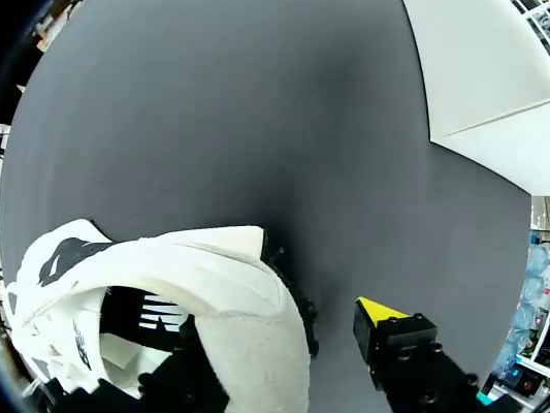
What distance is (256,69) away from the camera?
0.149 meters

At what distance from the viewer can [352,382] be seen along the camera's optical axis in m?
0.144

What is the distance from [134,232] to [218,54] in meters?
0.157

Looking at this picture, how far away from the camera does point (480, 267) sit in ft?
0.514

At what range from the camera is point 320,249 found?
147 millimetres

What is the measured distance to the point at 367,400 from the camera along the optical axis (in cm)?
14.4

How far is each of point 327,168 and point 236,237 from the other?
0.079m

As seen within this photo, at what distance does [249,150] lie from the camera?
147 mm

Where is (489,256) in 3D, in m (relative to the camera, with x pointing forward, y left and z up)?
(0.158, -0.254, -0.057)

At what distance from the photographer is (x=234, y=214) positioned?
0.144 meters

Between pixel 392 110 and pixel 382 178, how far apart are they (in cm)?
6.4

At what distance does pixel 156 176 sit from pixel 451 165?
0.846 ft

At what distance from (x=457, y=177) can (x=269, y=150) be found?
0.598 feet

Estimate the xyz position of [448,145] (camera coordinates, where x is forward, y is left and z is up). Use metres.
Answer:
(0.148, -0.157, 0.061)

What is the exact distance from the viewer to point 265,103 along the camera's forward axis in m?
0.149

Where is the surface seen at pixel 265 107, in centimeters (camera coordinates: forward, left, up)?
(14.8, 0.9, 7.2)

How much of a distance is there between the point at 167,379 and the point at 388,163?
0.187 meters

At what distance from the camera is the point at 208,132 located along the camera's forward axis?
0.146m
